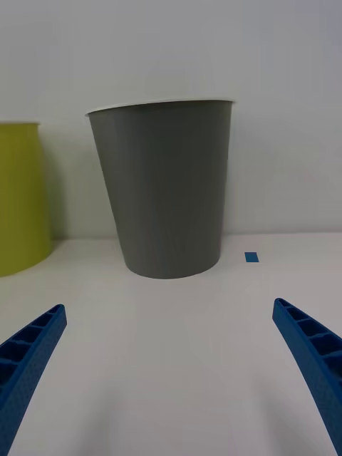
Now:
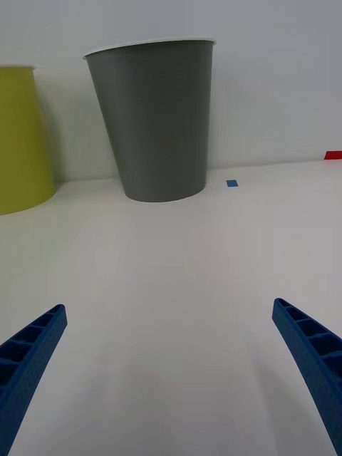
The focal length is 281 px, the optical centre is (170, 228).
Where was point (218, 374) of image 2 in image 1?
out of view
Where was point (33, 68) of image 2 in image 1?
[37, 124]
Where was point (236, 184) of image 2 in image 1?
[256, 259]
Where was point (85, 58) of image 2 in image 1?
[87, 115]
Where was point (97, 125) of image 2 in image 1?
[103, 182]
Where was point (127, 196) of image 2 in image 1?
[127, 266]
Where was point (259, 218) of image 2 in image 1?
hidden
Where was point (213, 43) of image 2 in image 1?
[232, 102]
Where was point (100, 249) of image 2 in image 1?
[75, 351]
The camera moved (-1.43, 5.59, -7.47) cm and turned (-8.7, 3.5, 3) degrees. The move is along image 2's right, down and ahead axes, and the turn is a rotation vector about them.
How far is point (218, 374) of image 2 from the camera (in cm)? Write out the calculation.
Same point in image 1: out of view, so can't triangulate
Depth ≈ 18.9 cm
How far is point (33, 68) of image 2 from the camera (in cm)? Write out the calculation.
Same point in image 1: (37, 124)
Lens distortion: small
Corrected for the turn = (37, 124) rotated by (8.7, -3.5, -3) degrees = (-2, 76)
Disparity in x = -2 - 33 = -35 px
Pixels from centre = -2 - 170 = -172 px
Depth = (focal length · move right - pixels from centre · move ahead) / disparity = (281 · (-1.43) - (-172) · (-7.47)) / (-35) = (-401.83 - 1284.84) / (-35) = -1686.67 / (-35) = 48.2 cm
